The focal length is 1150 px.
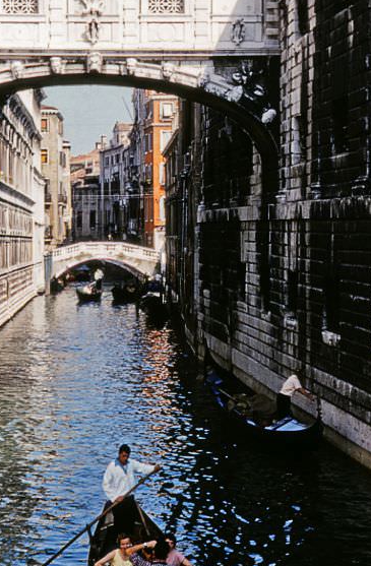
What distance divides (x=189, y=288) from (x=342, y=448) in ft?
82.4

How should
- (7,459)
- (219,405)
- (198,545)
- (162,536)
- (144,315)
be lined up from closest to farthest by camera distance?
1. (162,536)
2. (198,545)
3. (7,459)
4. (219,405)
5. (144,315)

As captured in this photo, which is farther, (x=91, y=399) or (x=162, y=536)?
(x=91, y=399)

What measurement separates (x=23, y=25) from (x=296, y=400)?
9.89 m

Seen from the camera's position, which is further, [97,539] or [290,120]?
[290,120]

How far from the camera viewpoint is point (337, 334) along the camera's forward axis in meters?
21.6

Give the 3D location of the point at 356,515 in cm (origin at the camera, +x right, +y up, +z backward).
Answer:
(245, -334, -1644)

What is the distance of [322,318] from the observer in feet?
74.2

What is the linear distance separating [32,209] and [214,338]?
36.5 meters

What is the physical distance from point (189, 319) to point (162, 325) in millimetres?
5517

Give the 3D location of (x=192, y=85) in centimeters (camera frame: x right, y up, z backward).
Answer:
(15, 428, -2540)

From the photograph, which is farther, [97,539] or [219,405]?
[219,405]

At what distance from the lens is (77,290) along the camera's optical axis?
220 ft

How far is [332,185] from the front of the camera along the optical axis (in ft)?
73.3

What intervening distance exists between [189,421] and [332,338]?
4.22 metres

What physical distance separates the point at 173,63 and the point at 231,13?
5.63 ft

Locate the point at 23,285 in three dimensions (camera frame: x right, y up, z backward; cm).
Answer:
(-866, -10, -6147)

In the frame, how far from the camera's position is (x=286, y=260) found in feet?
84.6

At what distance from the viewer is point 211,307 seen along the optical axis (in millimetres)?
37305

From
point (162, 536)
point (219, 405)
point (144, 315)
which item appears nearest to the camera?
point (162, 536)

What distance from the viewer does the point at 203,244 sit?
39557mm

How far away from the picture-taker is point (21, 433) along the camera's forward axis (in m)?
22.7

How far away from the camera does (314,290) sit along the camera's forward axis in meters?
23.3
